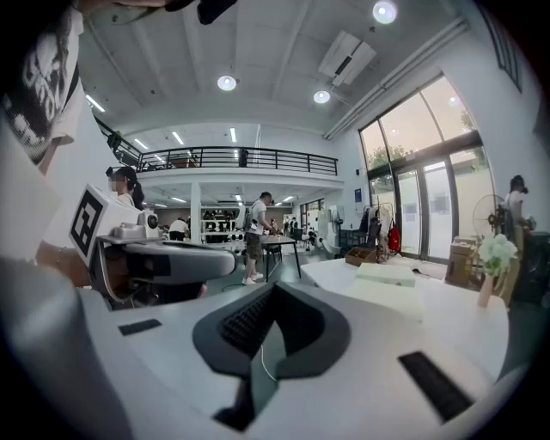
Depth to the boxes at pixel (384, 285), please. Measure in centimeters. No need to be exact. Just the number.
46

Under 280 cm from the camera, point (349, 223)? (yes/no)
No

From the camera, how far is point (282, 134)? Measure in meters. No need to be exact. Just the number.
4.53

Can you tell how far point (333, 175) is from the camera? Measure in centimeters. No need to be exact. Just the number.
445

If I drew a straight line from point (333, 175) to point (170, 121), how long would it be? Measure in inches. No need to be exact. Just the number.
254

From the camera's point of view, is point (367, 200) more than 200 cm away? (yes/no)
Yes

